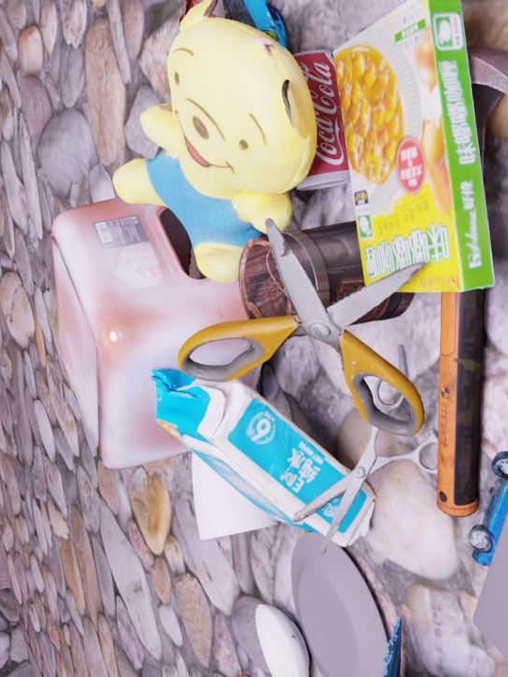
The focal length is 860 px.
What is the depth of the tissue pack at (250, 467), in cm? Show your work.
Edge pixels: (158, 369), (362, 537)
Real span across the view ≈ 22.3 cm
Apparent span = √((362 - 158)² + (537 - 369)²) = 264 px
Distance = focal length × real span / apparent span = 860 × 22.3 / 264 = 72.6 cm
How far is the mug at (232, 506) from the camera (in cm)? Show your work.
Edge pixels: (191, 454), (276, 524)
Real span across the view ≈ 11.6 cm
Apparent span = √((276 - 191)² + (524 - 454)²) = 110 px
Distance = focal length × real span / apparent span = 860 × 11.6 / 110 = 90.7 cm
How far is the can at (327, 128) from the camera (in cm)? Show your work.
Edge pixels: (320, 50), (323, 188)
Real span across the view ≈ 10.5 cm
Apparent span = √((323 - 320)² + (188 - 50)²) = 138 px
Distance = focal length × real span / apparent span = 860 × 10.5 / 138 = 65.4 cm
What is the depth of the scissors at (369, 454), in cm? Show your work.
Edge pixels: (402, 348), (321, 551)
Real span across the view ≈ 17.0 cm
Apparent span = √((402 - 321)² + (551 - 348)²) = 219 px
Distance = focal length × real span / apparent span = 860 × 17.0 / 219 = 66.8 cm
